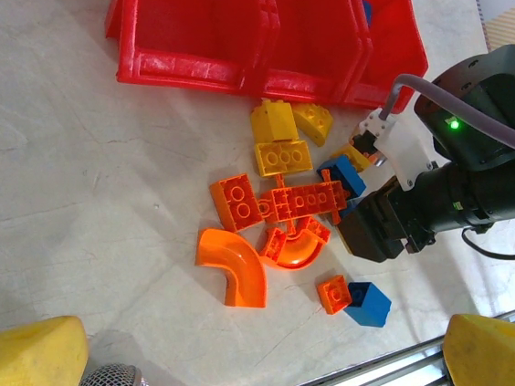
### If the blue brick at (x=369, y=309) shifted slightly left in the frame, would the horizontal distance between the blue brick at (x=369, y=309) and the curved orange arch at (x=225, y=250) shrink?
Yes.

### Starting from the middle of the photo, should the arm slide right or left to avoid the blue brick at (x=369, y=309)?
Left.

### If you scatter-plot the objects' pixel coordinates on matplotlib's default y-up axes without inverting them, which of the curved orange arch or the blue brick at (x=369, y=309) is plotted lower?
The curved orange arch.

